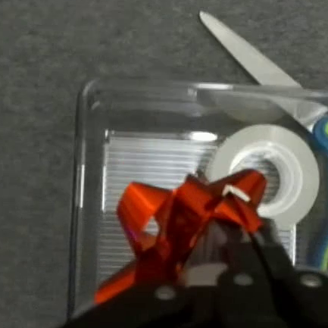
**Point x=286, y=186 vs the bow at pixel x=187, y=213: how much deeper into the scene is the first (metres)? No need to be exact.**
0.10

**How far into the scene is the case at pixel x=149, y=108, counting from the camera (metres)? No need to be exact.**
0.29

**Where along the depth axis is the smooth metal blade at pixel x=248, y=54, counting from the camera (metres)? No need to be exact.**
0.30

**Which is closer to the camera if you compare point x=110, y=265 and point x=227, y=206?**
point x=227, y=206

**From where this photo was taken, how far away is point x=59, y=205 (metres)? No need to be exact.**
0.28

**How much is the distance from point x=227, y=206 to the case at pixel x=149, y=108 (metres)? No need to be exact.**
0.13

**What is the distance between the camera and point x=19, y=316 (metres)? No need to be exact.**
0.27

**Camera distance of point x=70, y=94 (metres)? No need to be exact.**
0.29

